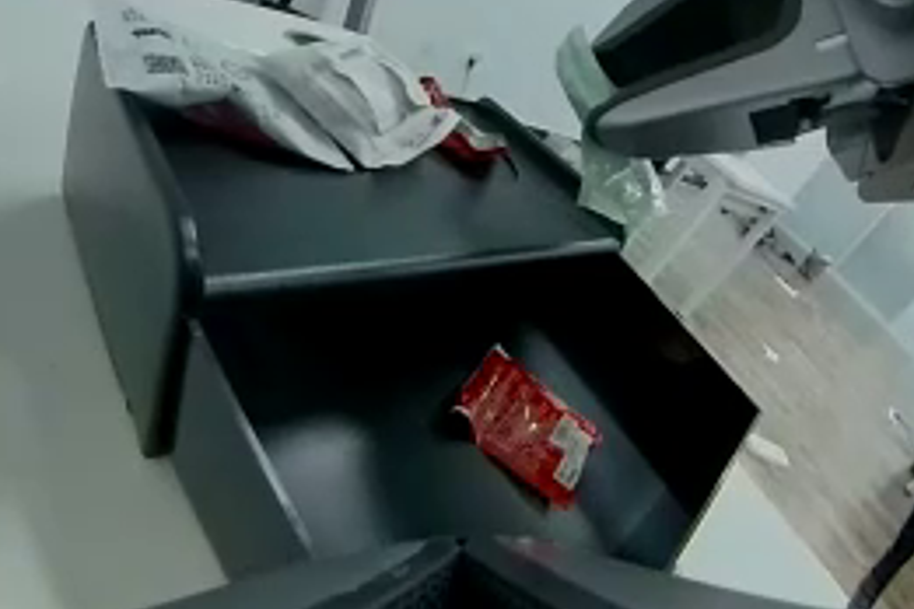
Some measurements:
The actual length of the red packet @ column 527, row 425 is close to 7 cm.
